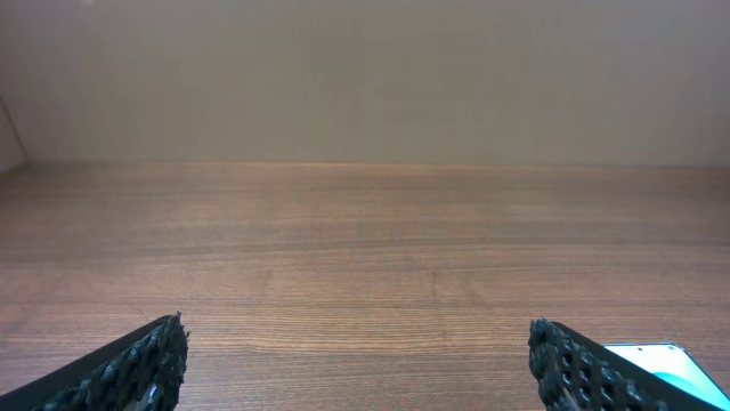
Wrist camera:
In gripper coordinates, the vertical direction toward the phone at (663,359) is down.
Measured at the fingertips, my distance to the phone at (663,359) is 31.5 cm.
